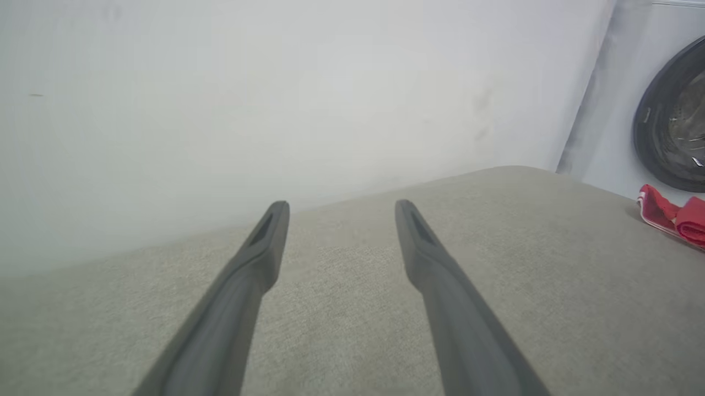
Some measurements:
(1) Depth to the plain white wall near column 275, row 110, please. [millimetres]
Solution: 460
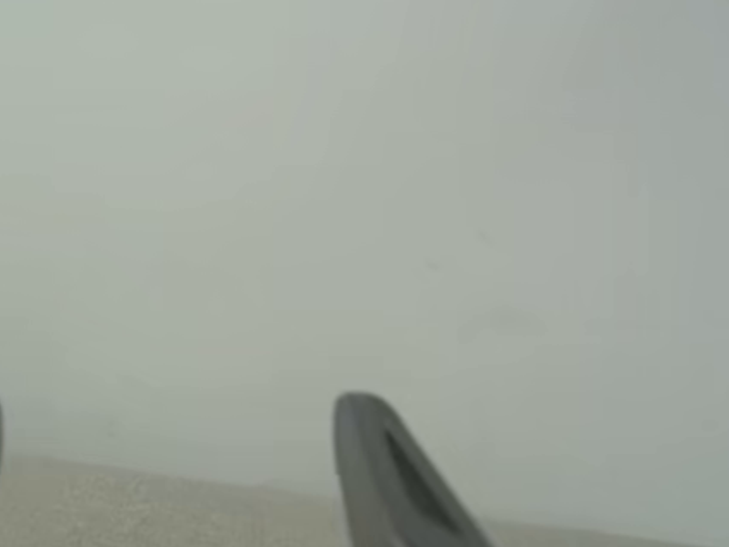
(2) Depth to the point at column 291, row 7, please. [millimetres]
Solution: 546
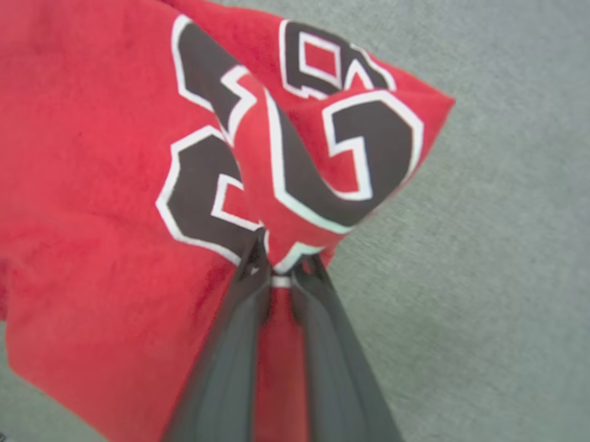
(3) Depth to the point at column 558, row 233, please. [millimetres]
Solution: 172
